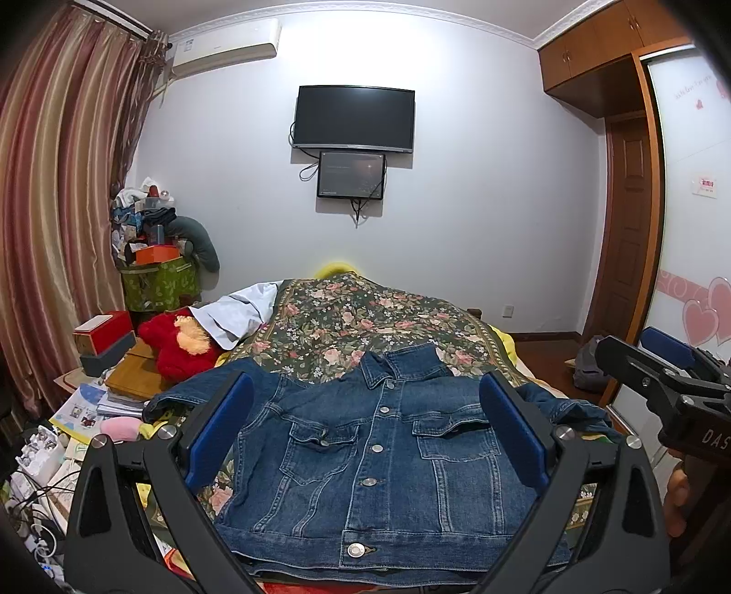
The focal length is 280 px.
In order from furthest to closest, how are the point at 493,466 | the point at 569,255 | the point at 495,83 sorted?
the point at 569,255 > the point at 495,83 > the point at 493,466

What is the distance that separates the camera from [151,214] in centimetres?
131.7

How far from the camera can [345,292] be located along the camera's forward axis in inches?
40.59

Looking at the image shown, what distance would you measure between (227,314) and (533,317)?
2173 mm

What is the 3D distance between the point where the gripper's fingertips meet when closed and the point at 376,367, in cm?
50.5

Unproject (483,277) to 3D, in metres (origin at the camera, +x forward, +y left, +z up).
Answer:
(1.886, -0.838, 0.126)

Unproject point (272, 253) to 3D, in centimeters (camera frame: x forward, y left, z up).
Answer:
(178.2, 61.7, 27.1)

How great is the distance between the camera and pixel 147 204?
51.89 inches

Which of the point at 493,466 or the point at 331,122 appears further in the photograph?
the point at 331,122

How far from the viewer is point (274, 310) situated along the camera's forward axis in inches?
37.09

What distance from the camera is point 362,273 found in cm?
185.2

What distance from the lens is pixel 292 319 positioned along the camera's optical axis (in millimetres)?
859

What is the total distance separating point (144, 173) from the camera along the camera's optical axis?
4.939 feet

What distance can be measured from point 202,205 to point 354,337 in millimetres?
1577

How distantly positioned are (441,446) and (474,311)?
976 millimetres

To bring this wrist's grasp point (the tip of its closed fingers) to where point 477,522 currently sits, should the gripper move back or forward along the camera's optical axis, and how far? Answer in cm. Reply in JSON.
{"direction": "forward", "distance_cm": 6.9}

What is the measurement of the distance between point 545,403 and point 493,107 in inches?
77.39

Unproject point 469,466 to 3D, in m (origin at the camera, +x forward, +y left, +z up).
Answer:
(0.278, -0.125, -0.208)

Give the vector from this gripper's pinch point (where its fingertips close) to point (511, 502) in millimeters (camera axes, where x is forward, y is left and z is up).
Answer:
(84, -160, -193)

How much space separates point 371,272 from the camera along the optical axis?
6.076 ft

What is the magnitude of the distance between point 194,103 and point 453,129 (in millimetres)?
1847

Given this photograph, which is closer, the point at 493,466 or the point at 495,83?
the point at 493,466

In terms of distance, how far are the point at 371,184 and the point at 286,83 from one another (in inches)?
36.95

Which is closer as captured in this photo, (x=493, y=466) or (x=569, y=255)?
(x=493, y=466)

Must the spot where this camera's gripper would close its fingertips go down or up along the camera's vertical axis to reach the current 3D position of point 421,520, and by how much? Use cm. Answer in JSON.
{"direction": "down", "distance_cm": 19.2}

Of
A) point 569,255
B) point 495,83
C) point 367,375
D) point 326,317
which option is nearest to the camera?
point 367,375

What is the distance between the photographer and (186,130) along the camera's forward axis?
4.780ft
